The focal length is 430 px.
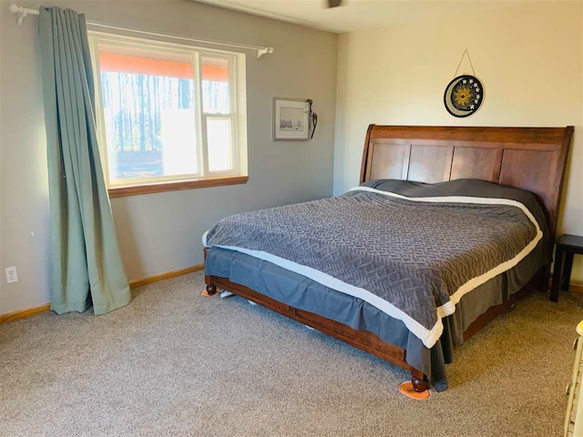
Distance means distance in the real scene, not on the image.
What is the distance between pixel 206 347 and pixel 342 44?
355 cm

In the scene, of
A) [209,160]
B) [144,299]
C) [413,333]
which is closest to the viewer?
[413,333]

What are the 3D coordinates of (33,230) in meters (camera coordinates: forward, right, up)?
(2.94, -1.77, -0.08)

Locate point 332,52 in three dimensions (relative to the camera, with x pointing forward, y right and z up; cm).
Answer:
(466, 45, 181)

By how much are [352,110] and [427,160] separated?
3.61 ft

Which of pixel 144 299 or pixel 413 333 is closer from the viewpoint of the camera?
pixel 413 333

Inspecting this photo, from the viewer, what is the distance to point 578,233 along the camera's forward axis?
3.43 meters

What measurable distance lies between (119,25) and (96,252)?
1643 millimetres

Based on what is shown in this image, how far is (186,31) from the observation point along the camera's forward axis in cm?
346

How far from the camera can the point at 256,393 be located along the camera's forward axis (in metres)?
2.17

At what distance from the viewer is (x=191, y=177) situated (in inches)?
152

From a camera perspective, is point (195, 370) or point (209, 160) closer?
point (195, 370)

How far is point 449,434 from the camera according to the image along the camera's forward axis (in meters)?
1.88

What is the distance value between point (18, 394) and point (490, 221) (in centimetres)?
307

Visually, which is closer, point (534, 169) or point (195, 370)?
point (195, 370)

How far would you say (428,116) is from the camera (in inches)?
163

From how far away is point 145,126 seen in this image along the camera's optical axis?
349 cm

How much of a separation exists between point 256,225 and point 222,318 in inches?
27.3

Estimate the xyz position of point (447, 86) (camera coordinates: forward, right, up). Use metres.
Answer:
(3.96, 1.44, 1.23)

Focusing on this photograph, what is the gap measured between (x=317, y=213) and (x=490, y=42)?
83.8 inches

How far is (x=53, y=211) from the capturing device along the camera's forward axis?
112 inches

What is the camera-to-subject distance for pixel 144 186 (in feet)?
11.3

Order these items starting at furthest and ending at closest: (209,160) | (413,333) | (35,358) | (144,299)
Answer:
1. (209,160)
2. (144,299)
3. (35,358)
4. (413,333)
